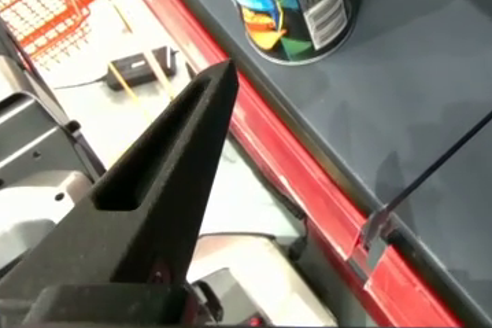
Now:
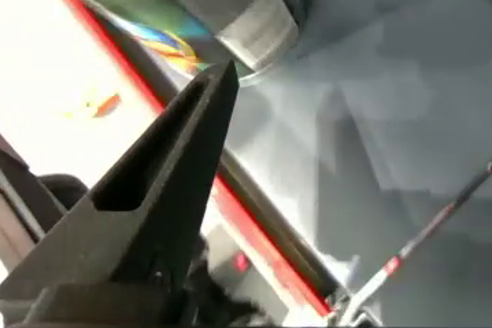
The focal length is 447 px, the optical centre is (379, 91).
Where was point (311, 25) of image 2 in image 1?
[356, 28]
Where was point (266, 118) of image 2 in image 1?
[326, 88]
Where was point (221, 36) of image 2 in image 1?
[306, 14]
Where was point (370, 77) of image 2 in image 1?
[398, 62]
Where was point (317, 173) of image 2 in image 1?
[359, 124]
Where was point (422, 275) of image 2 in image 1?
[436, 192]
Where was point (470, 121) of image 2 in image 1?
[470, 90]
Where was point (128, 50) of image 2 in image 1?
[223, 46]
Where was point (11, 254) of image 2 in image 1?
hidden
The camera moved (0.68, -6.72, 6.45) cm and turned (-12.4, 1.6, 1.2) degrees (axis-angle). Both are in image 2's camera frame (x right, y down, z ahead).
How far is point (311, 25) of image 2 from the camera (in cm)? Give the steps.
Match in image 1: (356, 28)
Lens distortion: small
With the camera's turn undone = (356, 28) rotated by (12.4, -1.6, -1.2) degrees = (339, -75)
Disparity in y = -75 − 25 = -100 px
Pixels from centre = -75 − 91 = -166 px
Depth = (focal length × move down − pixels from centre × move ahead) ÷ disparity = (447 × (-6.72) − (-166) × 6.45) ÷ (-100) = (-3003.84 − (-1070.7)) ÷ (-100) = -1933.14 ÷ (-100) = 19.3 cm
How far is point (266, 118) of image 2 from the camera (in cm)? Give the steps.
Match in image 1: (326, 88)
Lens distortion: small
With the camera's turn undone = (326, 88) rotated by (12.4, -1.6, -1.2) degrees = (311, -9)
Disparity in y = -9 − 118 = -127 px
Pixels from centre = -9 − 91 = -100 px
Depth = (focal length × move down − pixels from centre × move ahead) ÷ disparity = (447 × (-6.72) − (-100) × 6.45) ÷ (-127) = (-3003.84 − (-645)) ÷ (-127) = -2358.84 ÷ (-127) = 18.6 cm
